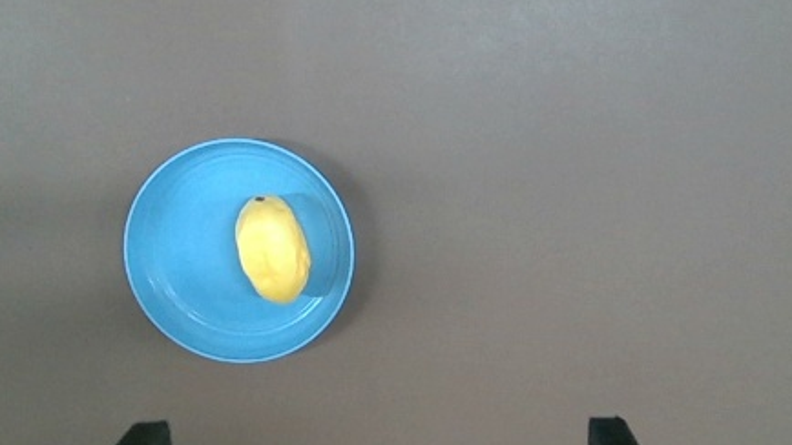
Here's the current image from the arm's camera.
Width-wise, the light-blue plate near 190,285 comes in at 7.7 in.
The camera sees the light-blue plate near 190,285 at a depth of 24.5 in.
